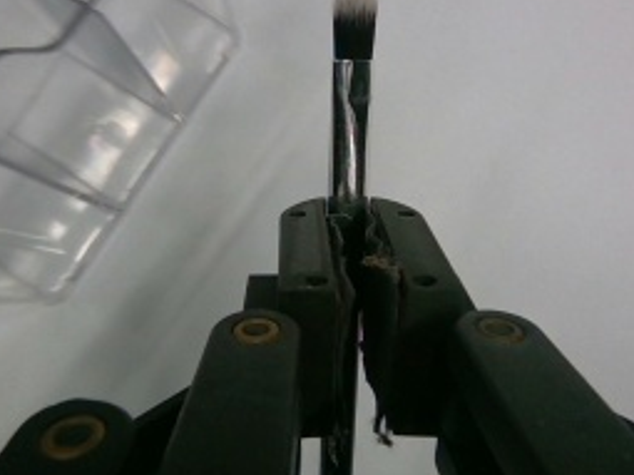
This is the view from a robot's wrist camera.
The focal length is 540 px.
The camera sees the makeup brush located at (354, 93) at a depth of 9.9 cm.
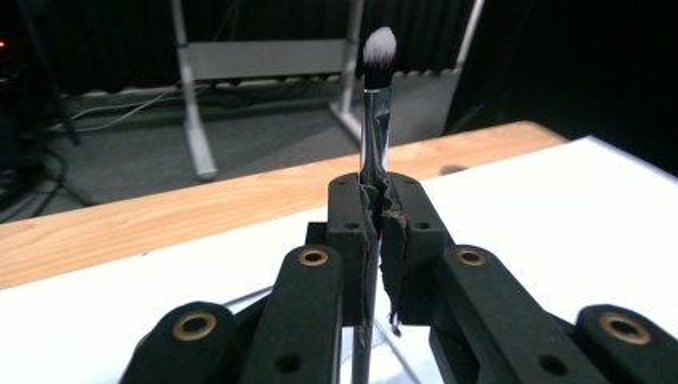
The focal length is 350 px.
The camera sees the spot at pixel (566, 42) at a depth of 117.6 cm.
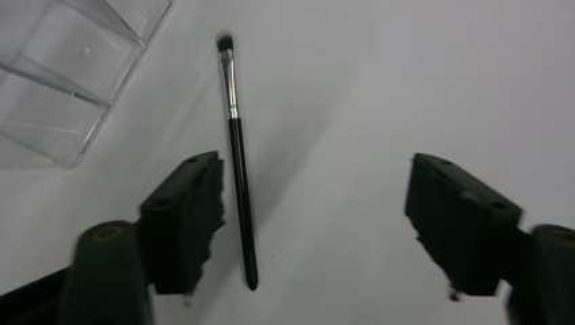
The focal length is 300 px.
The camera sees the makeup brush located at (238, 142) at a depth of 17.4 cm.
